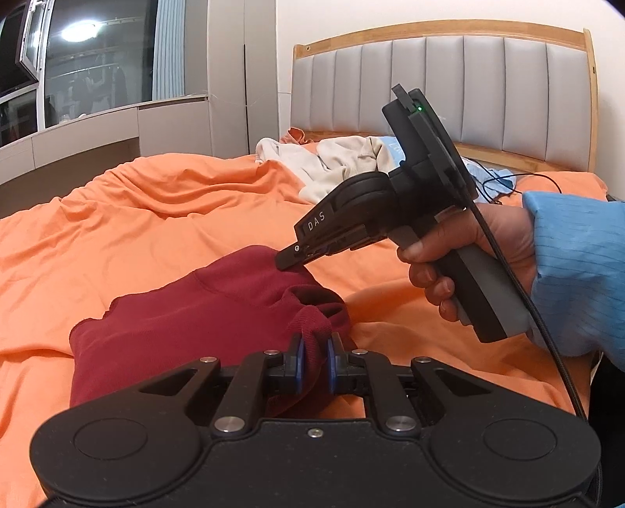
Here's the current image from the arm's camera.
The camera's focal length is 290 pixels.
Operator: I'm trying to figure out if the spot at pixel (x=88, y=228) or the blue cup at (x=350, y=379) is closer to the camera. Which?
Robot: not in view
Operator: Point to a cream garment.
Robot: (x=332, y=164)
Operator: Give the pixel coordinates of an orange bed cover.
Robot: (x=137, y=227)
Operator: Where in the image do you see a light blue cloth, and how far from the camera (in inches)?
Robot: (x=488, y=176), 27.1 in
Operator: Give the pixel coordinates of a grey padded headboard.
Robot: (x=449, y=90)
